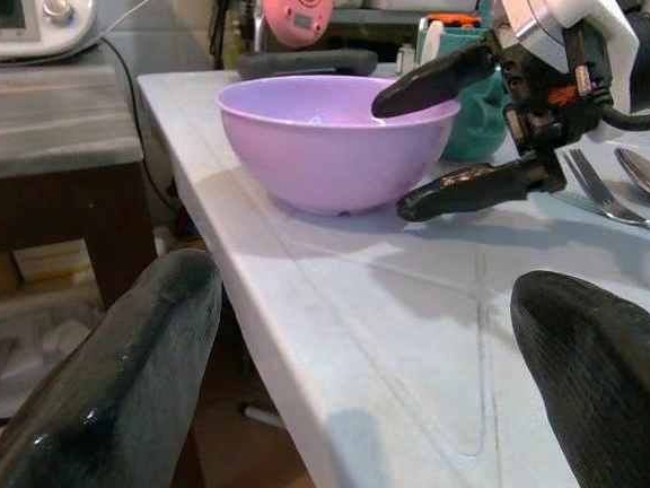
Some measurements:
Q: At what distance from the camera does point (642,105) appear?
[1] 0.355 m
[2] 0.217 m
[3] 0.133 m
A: 2
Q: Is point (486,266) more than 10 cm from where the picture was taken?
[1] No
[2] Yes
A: 2
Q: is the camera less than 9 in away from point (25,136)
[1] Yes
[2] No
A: 2
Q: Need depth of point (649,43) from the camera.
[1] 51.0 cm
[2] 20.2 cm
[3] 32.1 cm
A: 2
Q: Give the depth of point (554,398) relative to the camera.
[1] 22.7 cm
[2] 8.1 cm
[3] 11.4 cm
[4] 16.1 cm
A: 2
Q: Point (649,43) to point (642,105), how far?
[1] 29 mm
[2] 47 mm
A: 1
